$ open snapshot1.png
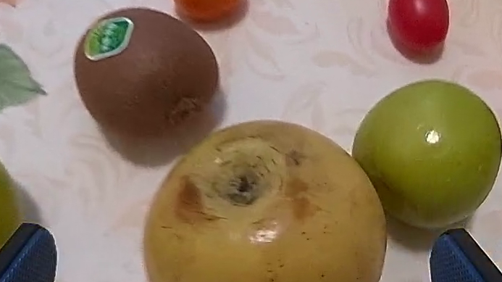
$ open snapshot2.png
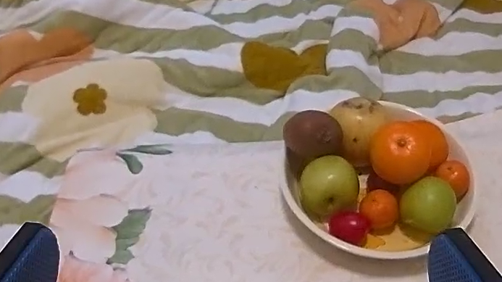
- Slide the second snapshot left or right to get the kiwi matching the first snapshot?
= left
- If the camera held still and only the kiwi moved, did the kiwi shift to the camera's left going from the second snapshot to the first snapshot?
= yes
